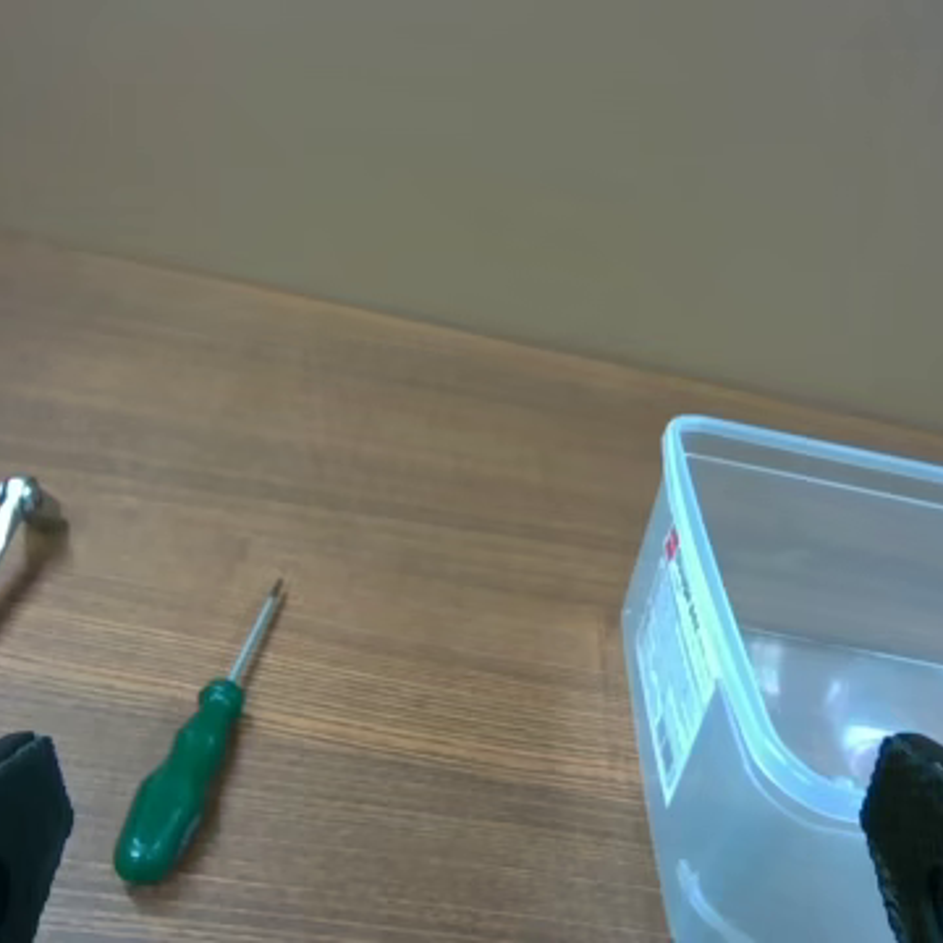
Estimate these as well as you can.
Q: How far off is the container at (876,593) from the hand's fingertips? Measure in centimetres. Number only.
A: 33.5
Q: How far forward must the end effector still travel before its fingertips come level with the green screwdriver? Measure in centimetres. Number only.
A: 10.6
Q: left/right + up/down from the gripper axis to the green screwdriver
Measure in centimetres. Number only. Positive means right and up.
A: -8.8, -12.4
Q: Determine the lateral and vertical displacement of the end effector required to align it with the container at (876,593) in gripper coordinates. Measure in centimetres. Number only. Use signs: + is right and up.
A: 17.9, -14.1
